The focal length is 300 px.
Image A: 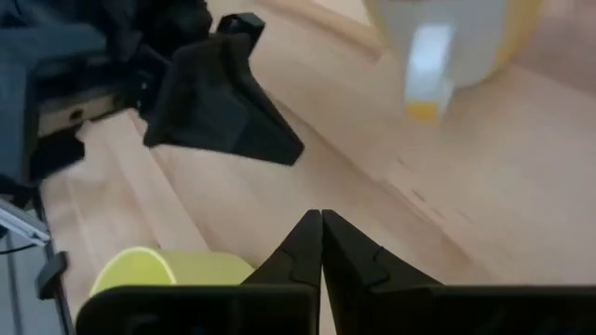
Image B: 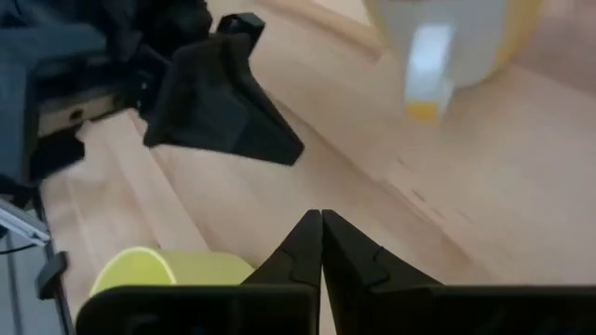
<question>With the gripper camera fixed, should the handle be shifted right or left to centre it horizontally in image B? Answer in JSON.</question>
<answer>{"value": "left"}</answer>
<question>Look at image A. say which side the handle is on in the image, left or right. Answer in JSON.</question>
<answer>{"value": "right"}</answer>
